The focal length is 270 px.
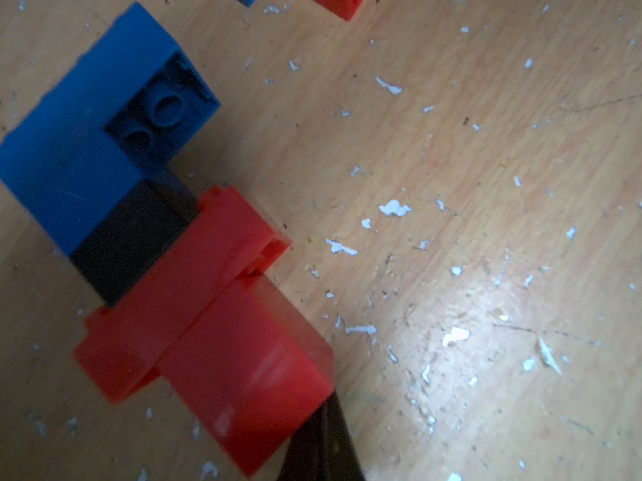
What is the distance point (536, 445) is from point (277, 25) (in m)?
0.18

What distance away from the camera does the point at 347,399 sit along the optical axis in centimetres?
10.1

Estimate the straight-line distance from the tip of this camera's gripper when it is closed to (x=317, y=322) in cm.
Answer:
2.3

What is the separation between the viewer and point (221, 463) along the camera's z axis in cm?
10.0

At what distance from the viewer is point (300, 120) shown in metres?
0.11

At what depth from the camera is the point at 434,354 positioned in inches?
3.98

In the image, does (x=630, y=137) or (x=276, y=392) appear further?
(x=630, y=137)

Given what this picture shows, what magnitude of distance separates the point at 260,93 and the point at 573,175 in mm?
123

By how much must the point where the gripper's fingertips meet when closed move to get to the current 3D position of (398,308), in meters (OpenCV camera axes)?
(0.032, -0.027, 0.007)

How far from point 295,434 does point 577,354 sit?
10.4 centimetres

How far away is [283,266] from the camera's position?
0.340ft

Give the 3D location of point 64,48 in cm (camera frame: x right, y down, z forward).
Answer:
(-10.8, -7.5, 11.0)

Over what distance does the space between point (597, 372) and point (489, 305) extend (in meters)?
0.04

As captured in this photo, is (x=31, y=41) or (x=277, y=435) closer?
(x=277, y=435)

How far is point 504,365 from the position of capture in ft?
0.33

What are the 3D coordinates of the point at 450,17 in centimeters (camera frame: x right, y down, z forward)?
(5.0, -8.2, 10.8)

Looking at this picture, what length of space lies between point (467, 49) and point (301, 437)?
0.453 ft

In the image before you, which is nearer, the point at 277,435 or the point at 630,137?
the point at 277,435

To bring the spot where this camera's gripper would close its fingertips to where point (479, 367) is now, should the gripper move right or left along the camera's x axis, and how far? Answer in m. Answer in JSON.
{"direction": "right", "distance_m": 0.061}

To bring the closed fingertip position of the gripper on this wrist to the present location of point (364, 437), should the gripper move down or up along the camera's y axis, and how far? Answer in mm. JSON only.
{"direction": "down", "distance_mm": 17}

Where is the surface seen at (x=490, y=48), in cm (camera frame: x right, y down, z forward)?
(6.5, -7.0, 10.7)

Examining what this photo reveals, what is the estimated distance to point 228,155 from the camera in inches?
4.19

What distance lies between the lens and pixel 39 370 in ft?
0.34

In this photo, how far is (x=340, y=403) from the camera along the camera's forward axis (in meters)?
0.10
